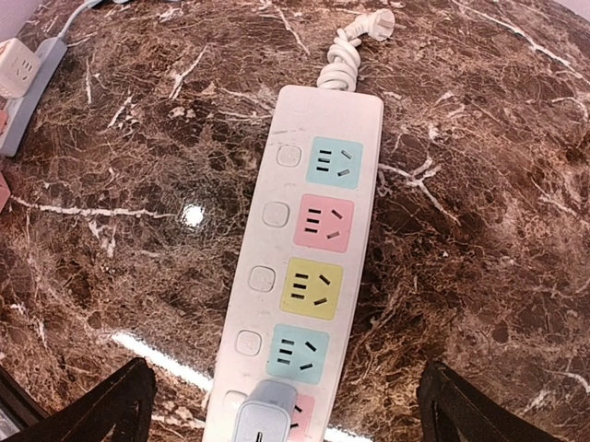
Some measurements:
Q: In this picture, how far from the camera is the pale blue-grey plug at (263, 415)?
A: 5.4 inches.
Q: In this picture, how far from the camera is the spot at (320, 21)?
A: 10.8 inches.
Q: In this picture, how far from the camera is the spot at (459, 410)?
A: 2.6 inches.
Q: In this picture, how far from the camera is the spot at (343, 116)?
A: 8.3 inches.
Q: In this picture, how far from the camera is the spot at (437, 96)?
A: 9.5 inches.
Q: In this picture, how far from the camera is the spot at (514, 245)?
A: 8.1 inches.
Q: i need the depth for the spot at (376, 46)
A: 10.2 inches.
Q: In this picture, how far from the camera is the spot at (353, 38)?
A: 9.9 inches.
